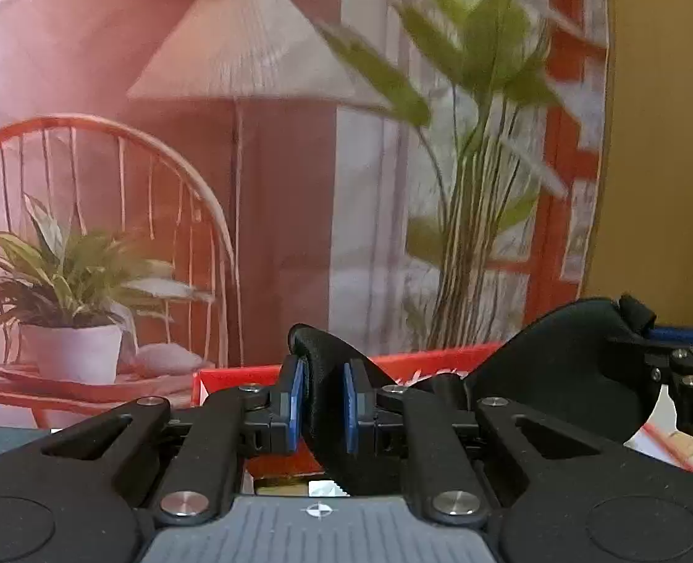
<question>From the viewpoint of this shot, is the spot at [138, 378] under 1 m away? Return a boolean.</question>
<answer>true</answer>
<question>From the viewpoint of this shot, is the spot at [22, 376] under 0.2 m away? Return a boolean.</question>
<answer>false</answer>
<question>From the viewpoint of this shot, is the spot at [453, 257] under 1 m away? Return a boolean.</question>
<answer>true</answer>
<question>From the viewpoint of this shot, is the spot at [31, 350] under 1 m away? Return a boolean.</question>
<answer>true</answer>
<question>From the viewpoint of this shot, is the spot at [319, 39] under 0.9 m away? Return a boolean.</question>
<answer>true</answer>
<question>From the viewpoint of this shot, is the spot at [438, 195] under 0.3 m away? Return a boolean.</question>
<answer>false</answer>
